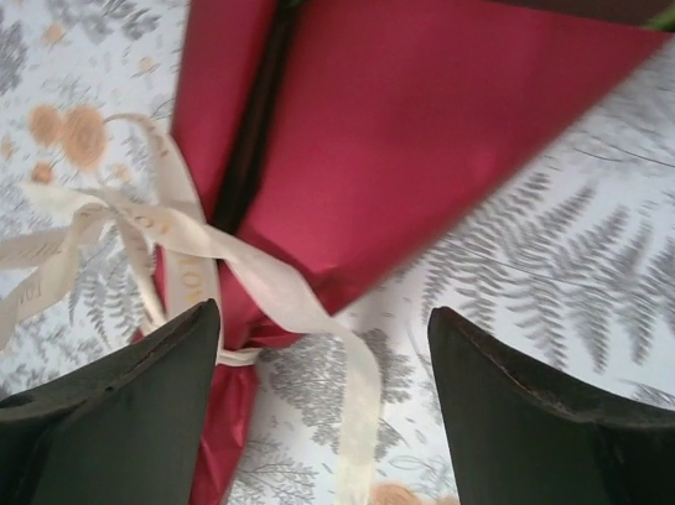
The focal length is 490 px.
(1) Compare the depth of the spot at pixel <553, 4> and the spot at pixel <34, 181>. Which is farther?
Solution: spot at pixel <34, 181>
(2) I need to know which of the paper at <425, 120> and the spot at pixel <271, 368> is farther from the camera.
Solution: spot at pixel <271, 368>
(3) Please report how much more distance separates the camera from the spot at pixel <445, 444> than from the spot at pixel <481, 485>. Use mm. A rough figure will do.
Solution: 182
